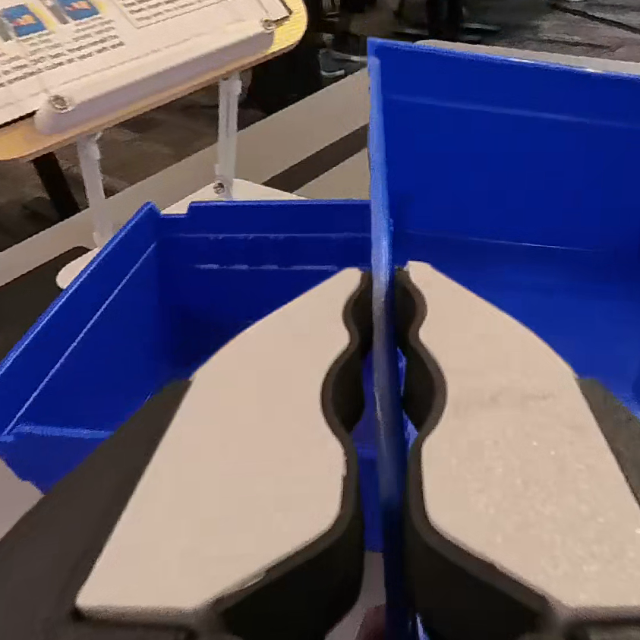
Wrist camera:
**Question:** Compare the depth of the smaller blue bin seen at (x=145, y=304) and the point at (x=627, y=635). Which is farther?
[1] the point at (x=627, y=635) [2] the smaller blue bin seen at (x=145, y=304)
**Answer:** [2]

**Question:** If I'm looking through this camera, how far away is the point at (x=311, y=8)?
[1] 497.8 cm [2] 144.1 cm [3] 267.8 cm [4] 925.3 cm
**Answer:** [3]

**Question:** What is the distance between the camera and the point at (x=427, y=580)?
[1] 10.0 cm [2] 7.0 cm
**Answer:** [2]

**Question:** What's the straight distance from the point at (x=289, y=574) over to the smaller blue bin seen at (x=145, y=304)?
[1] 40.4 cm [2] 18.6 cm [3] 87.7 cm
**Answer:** [1]

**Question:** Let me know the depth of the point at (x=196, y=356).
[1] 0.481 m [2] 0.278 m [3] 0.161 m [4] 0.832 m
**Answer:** [1]

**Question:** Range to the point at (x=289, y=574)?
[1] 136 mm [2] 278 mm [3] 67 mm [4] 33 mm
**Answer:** [3]

